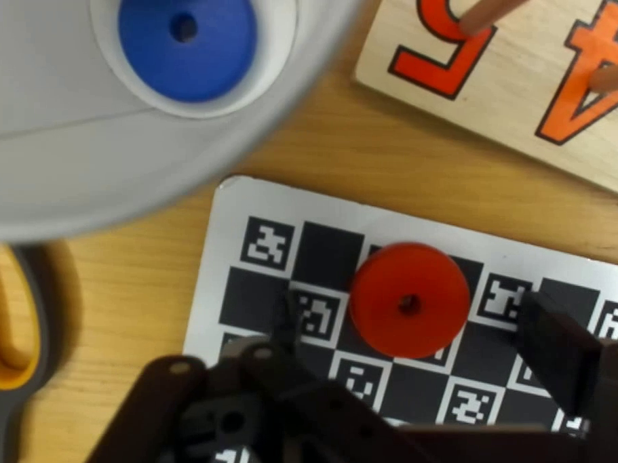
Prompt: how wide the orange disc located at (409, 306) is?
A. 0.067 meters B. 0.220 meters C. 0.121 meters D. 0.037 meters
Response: D. 0.037 meters

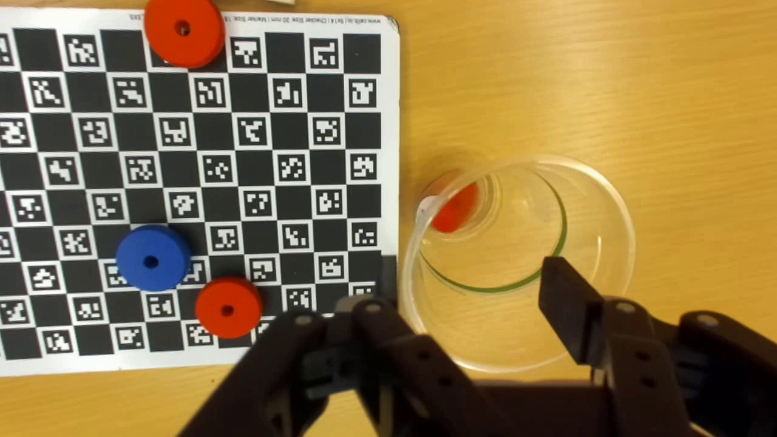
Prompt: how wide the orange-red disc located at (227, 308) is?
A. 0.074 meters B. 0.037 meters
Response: B. 0.037 meters

